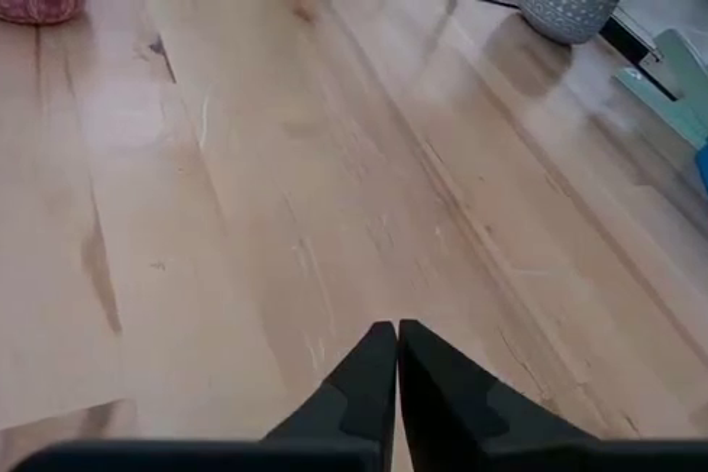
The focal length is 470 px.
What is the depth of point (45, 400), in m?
0.126
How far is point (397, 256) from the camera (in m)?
0.210
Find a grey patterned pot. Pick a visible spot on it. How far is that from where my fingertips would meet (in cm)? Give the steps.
Where the fingertips would meet: pixel (403, 340), depth: about 10.9 cm
Grey patterned pot: pixel (566, 20), depth: about 46.9 cm
Forward = object depth - fingertip depth = 46.9 - 10.9 = 36.0 cm
Right of the fingertips: about 19.9 cm
Down from the fingertips: about -25.9 cm
Distance = sqrt(forward^2 + right^2 + down^2) = sqrt(36.0^2 + 19.9^2 + (-25.9)^2) = 48.6 cm
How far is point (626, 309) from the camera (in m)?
0.251
